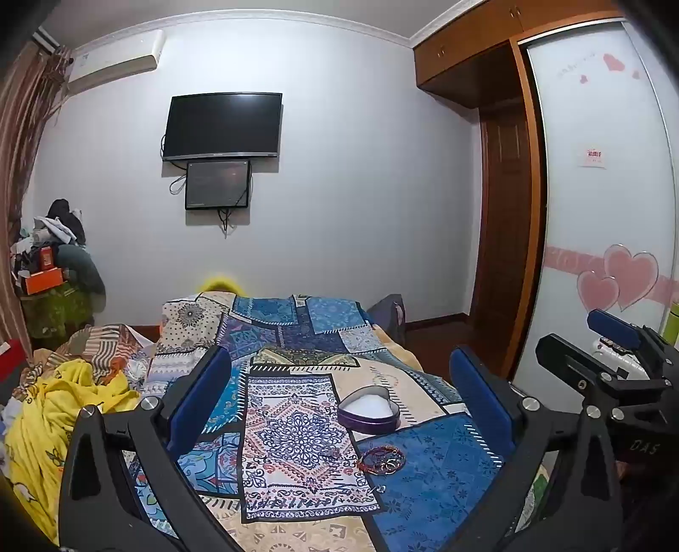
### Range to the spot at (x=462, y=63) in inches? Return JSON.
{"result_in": 46.6}

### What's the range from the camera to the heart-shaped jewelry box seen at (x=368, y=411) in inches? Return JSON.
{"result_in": 15.5}

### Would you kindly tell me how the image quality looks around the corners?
The corners are darkened, and the wide-angle view looks curved there.

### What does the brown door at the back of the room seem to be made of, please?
It seems to be made of wood.

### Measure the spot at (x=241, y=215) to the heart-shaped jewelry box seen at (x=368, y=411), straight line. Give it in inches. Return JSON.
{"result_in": 55.6}

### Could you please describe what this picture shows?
It shows a bedroom seen past black gripper jaws with blue pads, with a patchwork-patterned bed holding a small open box and some jewelry, clothes piled to the left, screens on the far wall and a sliding door with heart designs on the right.

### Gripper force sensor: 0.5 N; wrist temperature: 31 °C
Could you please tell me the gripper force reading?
It is 0.5 N.

